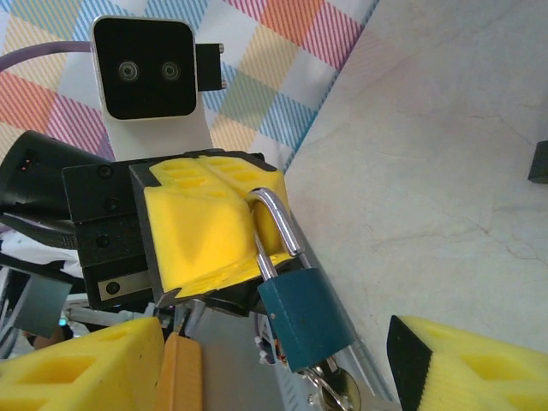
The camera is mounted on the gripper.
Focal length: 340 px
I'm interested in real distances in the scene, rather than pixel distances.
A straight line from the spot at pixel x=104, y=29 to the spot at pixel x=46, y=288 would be 40.2in long.
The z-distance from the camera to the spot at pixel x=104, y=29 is 5.3in.
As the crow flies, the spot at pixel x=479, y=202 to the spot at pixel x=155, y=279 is 10.2in.
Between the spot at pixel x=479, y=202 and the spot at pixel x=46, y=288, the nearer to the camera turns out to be the spot at pixel x=479, y=202.
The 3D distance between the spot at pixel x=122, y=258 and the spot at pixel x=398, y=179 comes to 11.9in.
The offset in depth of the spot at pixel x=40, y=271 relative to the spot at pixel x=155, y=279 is 12.1in.
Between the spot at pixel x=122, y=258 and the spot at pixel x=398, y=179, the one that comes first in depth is the spot at pixel x=122, y=258.
